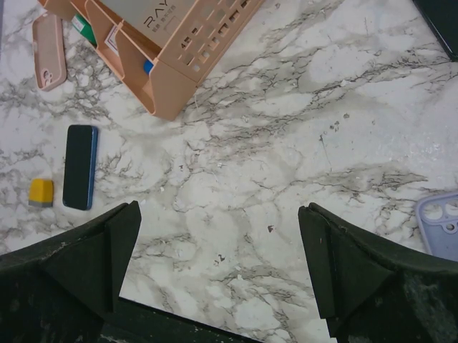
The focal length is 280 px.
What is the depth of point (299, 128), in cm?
33.0
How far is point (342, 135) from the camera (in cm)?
30.9
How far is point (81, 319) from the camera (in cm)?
9.3
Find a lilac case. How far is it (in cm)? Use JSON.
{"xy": [436, 212], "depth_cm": 26.9}
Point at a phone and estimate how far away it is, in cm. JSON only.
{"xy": [81, 136], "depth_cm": 48.0}
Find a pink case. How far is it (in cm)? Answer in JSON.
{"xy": [46, 28], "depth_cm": 55.1}
